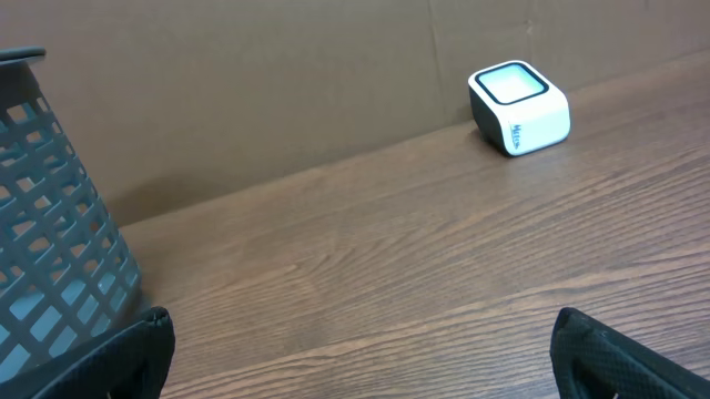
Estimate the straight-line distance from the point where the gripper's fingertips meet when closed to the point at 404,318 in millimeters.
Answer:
219

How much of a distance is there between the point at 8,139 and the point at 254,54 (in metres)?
0.343

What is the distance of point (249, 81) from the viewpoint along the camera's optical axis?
56.9 centimetres

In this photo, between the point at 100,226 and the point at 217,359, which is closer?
the point at 217,359

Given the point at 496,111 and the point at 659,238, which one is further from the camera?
the point at 496,111

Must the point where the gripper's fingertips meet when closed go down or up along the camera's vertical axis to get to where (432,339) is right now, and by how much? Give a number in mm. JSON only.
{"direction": "down", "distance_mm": 73}

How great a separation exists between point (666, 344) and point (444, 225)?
203 millimetres

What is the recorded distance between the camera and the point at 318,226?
463 mm

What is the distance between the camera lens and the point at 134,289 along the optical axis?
404mm

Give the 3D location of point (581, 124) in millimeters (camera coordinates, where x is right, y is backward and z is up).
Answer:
(306, -488, 104)

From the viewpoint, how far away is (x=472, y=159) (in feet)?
1.625

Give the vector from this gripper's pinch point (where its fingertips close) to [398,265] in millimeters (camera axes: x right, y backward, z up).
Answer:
(41, -261, -30)

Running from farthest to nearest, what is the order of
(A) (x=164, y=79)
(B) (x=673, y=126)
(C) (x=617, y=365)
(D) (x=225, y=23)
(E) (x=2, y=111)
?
1. (A) (x=164, y=79)
2. (D) (x=225, y=23)
3. (B) (x=673, y=126)
4. (E) (x=2, y=111)
5. (C) (x=617, y=365)

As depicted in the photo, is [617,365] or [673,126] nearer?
[617,365]

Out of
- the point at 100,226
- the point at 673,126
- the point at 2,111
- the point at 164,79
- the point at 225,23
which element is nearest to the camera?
the point at 2,111

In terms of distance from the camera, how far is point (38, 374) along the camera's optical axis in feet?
0.198

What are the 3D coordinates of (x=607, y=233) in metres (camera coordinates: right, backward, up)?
(0.220, -0.314, -0.028)

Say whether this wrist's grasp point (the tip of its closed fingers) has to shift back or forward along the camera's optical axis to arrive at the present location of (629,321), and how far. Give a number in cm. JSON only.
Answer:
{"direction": "forward", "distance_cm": 14.8}

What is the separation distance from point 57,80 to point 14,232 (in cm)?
41.9

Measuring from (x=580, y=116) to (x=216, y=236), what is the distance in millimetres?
549

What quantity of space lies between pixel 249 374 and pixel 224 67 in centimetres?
45.3

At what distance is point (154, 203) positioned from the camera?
0.668m

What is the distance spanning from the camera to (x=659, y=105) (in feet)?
1.555

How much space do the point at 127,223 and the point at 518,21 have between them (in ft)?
2.532

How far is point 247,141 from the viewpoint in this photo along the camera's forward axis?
2.025 feet

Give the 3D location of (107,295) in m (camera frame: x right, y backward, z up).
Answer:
(-0.241, -0.343, -0.091)

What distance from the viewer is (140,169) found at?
24.95 inches
